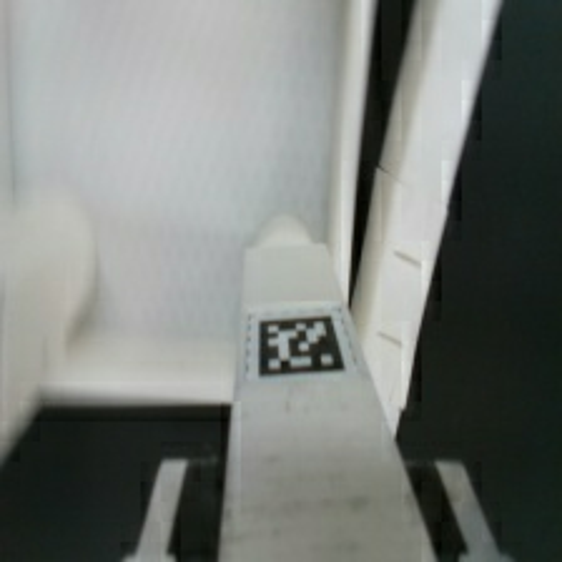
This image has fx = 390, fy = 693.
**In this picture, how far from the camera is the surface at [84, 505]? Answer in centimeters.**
~20.2 cm

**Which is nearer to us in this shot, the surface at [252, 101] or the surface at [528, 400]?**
The surface at [252, 101]

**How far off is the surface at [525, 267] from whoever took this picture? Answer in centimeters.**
~19.2 cm

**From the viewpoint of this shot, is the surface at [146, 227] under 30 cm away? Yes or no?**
Yes

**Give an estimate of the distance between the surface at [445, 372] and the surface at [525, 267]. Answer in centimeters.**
~4.7 cm

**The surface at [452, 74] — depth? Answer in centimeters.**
~14.9 cm

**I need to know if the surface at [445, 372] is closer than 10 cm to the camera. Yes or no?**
No

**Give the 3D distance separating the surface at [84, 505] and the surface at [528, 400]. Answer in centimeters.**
~22.8 cm

